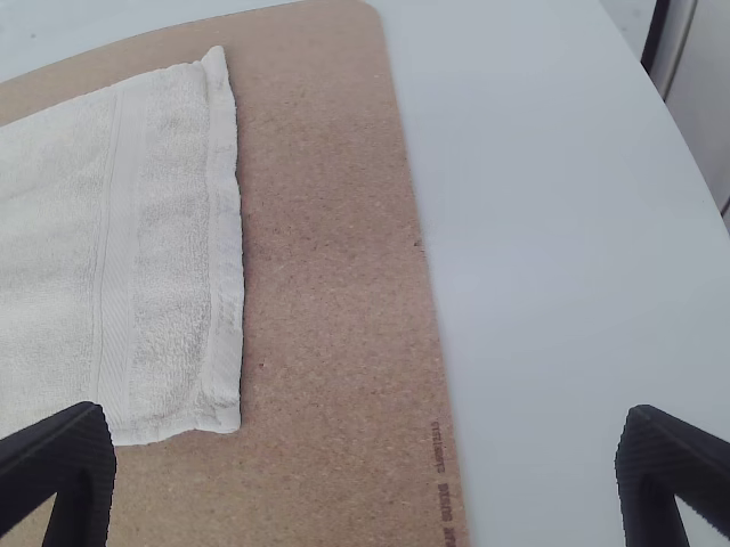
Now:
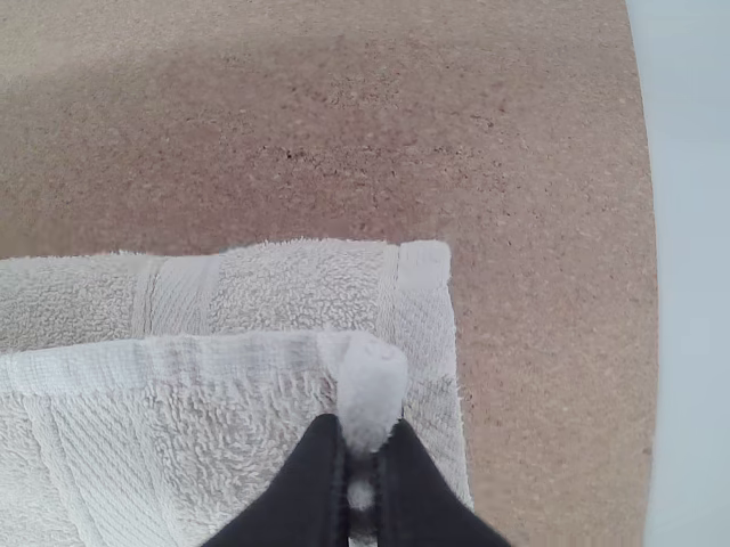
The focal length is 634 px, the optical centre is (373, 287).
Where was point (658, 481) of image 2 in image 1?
[434, 262]
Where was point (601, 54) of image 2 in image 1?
[365, 58]
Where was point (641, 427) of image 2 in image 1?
[410, 230]
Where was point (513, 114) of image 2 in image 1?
[309, 97]
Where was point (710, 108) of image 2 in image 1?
[444, 66]
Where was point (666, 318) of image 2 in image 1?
[418, 172]
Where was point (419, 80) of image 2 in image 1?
[257, 93]
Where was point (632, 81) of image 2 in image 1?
[385, 66]
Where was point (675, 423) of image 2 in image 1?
[438, 226]
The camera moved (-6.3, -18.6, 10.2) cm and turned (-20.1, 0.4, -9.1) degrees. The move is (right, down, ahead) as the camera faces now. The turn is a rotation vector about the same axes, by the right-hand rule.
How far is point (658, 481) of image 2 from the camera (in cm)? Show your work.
In image 1: (434, 262)
Lens distortion: too large to triangulate
Depth by eye ~ 19.4 cm
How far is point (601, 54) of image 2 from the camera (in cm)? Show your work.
In image 1: (365, 58)
Lens distortion: too large to triangulate
Depth by eye ~ 21.7 cm
